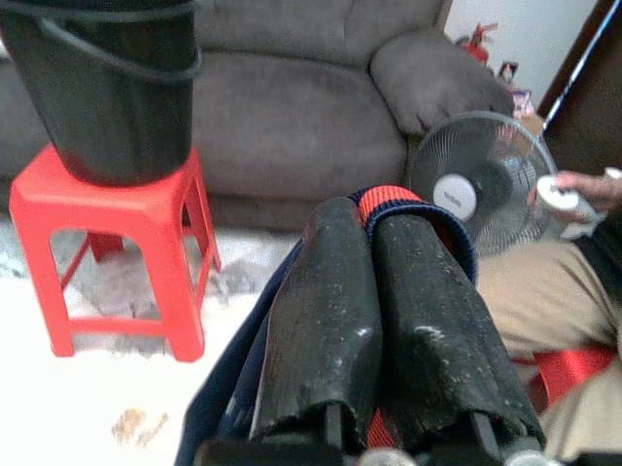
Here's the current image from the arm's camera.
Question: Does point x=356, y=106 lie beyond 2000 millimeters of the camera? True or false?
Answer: False.

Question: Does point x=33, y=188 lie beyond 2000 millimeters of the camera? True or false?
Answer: False.

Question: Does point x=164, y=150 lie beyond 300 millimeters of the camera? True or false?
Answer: True.

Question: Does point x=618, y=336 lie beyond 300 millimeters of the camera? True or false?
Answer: True.

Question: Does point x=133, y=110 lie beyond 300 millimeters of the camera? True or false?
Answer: True.

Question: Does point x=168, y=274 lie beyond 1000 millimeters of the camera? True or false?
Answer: False.

